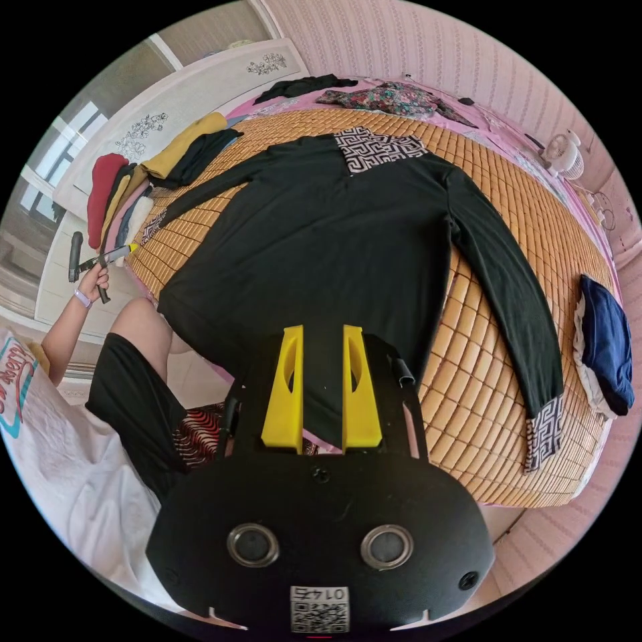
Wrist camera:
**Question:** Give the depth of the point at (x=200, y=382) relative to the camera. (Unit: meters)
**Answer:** 0.890

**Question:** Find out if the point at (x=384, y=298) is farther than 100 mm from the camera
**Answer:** Yes.

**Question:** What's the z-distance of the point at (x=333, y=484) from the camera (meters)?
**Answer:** 0.041

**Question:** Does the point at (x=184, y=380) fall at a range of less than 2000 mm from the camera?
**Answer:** Yes.

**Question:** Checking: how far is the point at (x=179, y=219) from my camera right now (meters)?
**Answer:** 0.365

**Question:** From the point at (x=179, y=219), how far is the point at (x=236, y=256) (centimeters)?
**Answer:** 30.4

